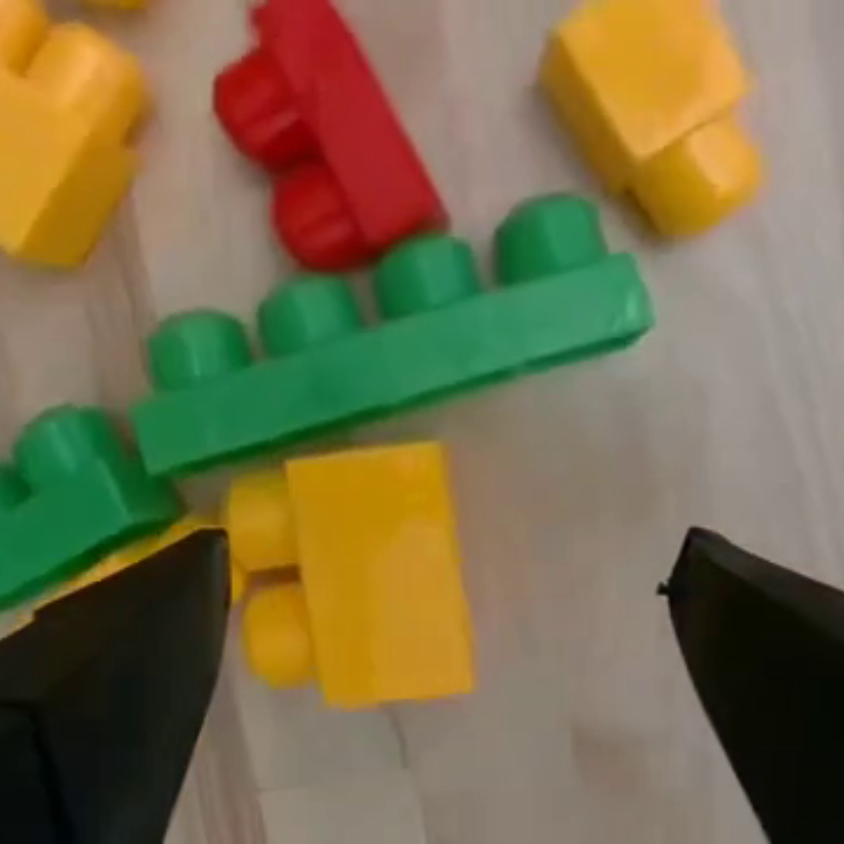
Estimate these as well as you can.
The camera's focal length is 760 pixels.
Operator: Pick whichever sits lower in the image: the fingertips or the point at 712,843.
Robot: The point at 712,843.
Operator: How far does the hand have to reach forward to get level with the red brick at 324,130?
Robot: 9 cm.
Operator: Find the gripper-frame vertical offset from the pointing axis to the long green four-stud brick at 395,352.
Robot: 1 cm up.
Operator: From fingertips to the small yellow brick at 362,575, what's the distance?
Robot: 8 cm.
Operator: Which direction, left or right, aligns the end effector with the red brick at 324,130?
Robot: Left.
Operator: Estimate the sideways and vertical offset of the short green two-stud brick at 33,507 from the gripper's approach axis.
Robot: 10 cm to the left, 3 cm down.
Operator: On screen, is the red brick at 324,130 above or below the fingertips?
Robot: Above.
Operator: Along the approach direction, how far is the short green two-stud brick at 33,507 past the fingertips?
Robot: 7 cm.
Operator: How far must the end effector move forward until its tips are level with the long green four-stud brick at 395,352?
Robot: 8 cm.
